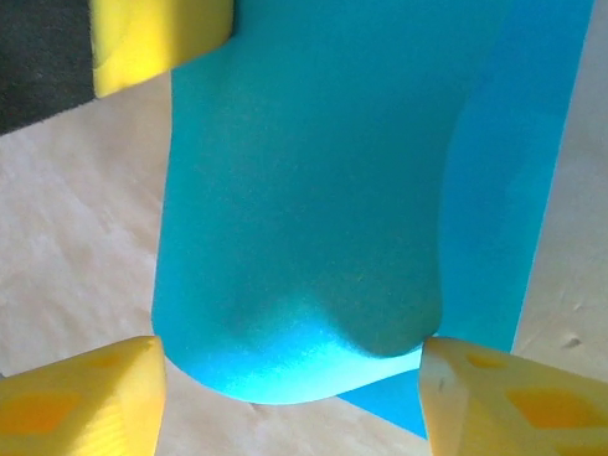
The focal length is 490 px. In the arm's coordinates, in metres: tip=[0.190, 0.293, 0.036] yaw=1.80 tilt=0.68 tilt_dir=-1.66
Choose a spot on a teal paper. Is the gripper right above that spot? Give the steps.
Teal paper: pixel (297, 290)
Going straight down, the gripper lands at: (349, 316)
Offset right in the picture ≈ -0.014 m
Offset up in the picture ≈ 0.002 m
Picture right, in the arm's axes = (cos(yaw), sin(yaw)) = (cos(1.80), sin(1.80)) = (-0.227, 0.974)
Picture up, in the arm's axes = (-sin(yaw), cos(yaw)) = (-0.974, -0.227)
Move = offset right * picture right + offset up * picture up = -0.014 * (-0.227, 0.974) + 0.002 * (-0.974, -0.227) = (0.001, -0.014) m
New position = tip + move = (0.190, 0.293) + (0.001, -0.014) = (0.191, 0.279) m
Length of the move = sqrt(0.001^2 + (-0.014)^2) = 0.014 m
Lined up (within 0.02 m)? 0.014 < 0.02, so yes
